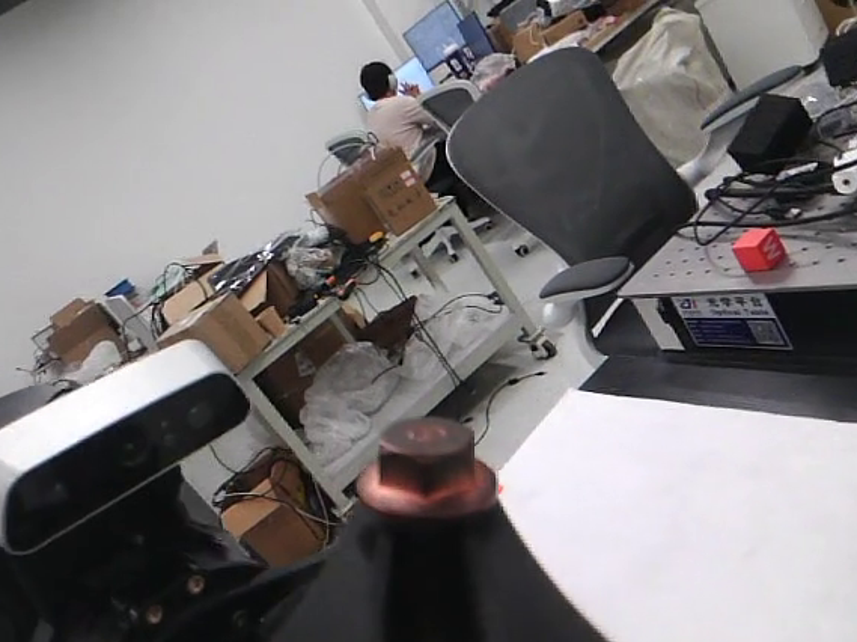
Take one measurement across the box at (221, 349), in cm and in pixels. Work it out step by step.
Actual span ≈ 22.5 cm
Endpoints: (190, 314), (239, 369)
Span in pixels = √((239 − 190)² + (369 − 314)²) = 74 px
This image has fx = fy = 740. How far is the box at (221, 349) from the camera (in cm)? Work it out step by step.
Depth = focal length × actual span ÷ span in pixels = 740 × 22.5 ÷ 74 = 225.0 cm
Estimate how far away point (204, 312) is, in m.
2.278
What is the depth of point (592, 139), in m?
1.706
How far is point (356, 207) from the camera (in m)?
2.684
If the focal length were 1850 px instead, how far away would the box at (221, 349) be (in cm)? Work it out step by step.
Depth = focal length × actual span ÷ span in pixels = 1850 × 22.5 ÷ 74 = 562.5 cm
